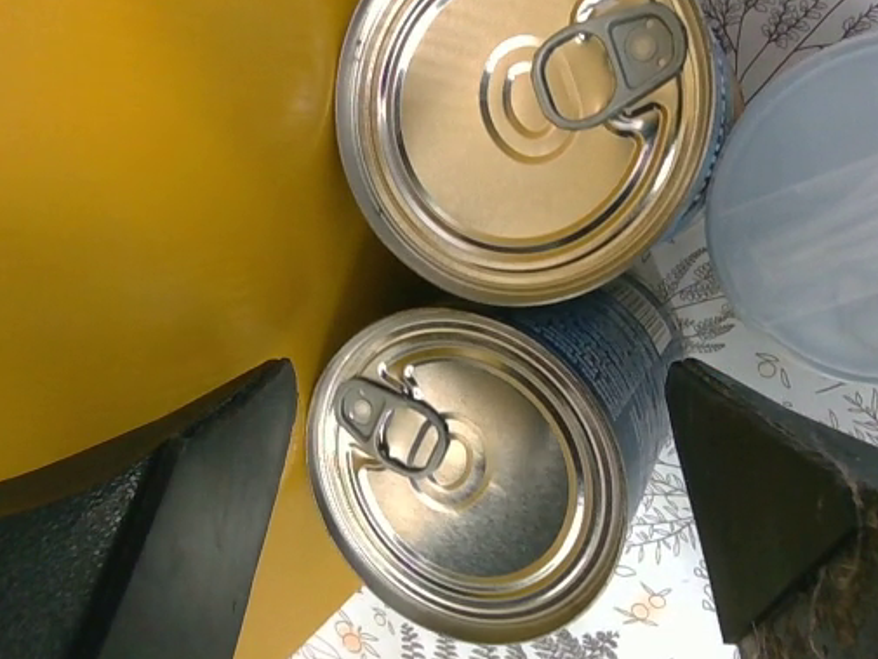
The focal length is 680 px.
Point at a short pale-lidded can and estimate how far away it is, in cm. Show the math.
Pixel: (485, 444)
Endpoints: (479, 312), (530, 636)
Span in pixels = sqrt((530 - 479)**2 + (636 - 312)**2) = 328 px
Physical span ~ 8.0 cm
Depth = focal length * physical span / span in pixels = 680 * 8.0 / 328 = 16.6 cm
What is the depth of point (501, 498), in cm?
16.5
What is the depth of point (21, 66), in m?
0.093
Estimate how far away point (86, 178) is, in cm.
10.6
